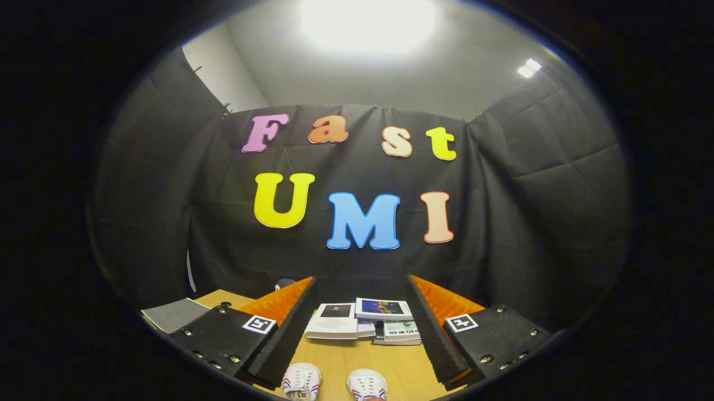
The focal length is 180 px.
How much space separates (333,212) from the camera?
0.918 m

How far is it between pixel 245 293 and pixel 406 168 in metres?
1.225

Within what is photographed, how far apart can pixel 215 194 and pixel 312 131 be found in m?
0.762

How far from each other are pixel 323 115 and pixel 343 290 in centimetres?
122.5

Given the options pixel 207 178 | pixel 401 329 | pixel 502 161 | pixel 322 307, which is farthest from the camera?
pixel 207 178

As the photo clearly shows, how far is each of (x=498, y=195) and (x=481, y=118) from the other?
24.66 inches

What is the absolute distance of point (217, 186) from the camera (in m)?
0.869

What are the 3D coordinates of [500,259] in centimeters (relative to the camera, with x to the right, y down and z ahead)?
(63.9, 27.4, 63.5)

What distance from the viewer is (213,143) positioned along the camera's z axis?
0.926 m

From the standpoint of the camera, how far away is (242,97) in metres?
1.467

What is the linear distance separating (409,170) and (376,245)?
49.9 cm

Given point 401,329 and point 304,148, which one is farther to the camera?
point 304,148

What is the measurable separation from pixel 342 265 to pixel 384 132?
909mm

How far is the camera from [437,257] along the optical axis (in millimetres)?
871

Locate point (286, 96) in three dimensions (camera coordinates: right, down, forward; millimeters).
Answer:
(-1151, -1937, 2114)

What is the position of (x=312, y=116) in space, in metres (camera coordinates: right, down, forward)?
(-0.334, -0.709, 1.062)

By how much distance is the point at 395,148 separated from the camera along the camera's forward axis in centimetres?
100.9

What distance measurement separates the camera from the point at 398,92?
1925 millimetres

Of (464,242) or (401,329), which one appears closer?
(401,329)

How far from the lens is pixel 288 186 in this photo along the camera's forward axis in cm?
92.8

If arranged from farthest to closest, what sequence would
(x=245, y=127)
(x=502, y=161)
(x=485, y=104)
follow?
(x=485, y=104)
(x=245, y=127)
(x=502, y=161)

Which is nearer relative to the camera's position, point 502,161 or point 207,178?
point 502,161

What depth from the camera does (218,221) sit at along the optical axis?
2.716 feet
